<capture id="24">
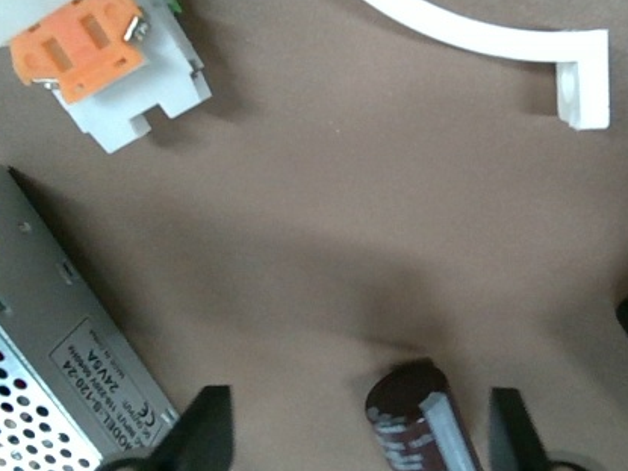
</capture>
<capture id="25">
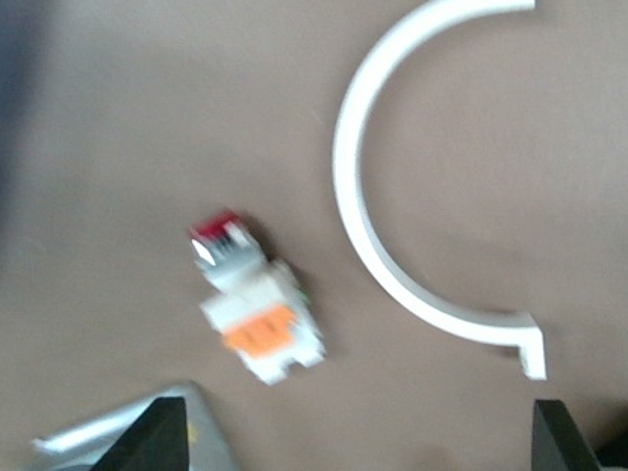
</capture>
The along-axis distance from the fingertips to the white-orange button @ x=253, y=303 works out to 10.7 centimetres.
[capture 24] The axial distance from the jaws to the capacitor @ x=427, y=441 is 1.4 centimetres.
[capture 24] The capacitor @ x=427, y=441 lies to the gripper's right.
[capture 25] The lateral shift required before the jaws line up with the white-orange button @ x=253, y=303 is 5.6 centimetres left.
